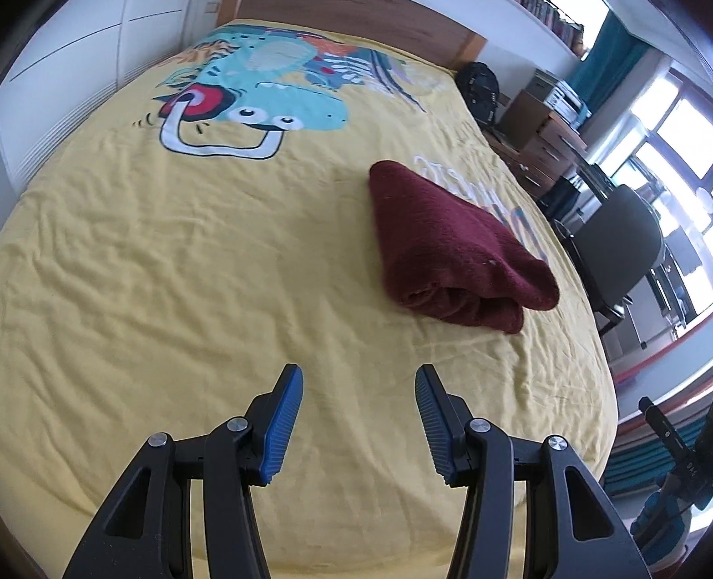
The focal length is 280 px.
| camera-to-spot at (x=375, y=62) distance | 100.7 cm. |
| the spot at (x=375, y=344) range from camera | 31.9 cm. |
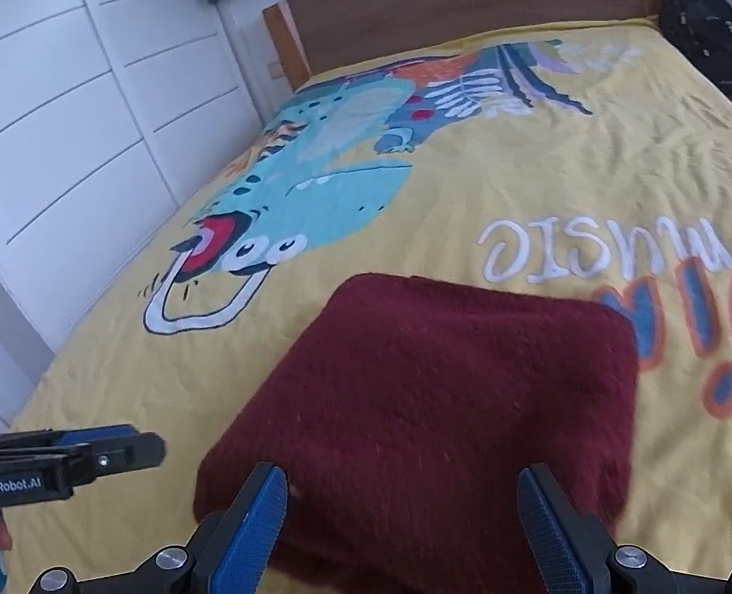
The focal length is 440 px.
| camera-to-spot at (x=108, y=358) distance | 61.4 cm. |
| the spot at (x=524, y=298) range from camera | 31.6 cm. |
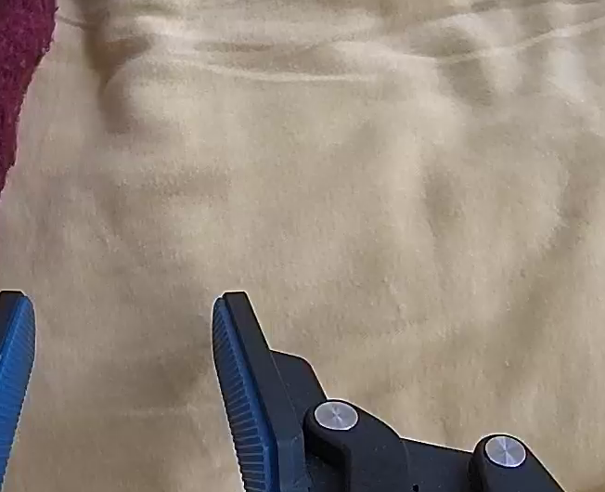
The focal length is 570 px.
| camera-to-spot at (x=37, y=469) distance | 14.0 cm. |
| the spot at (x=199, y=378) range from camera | 14.3 cm. |
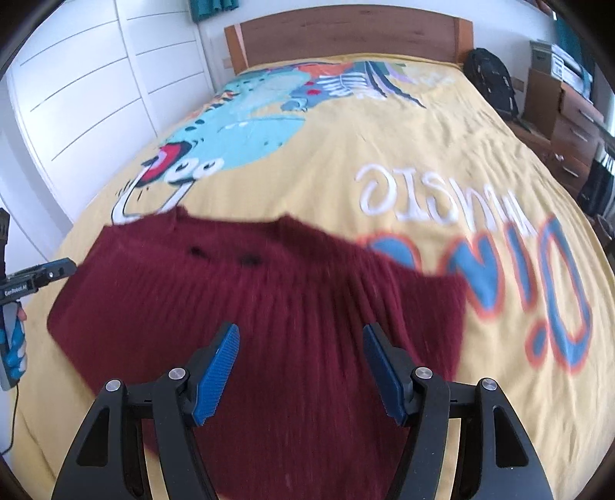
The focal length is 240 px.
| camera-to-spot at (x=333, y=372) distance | 14.5 cm. |
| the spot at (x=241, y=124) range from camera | 56.8 cm. |
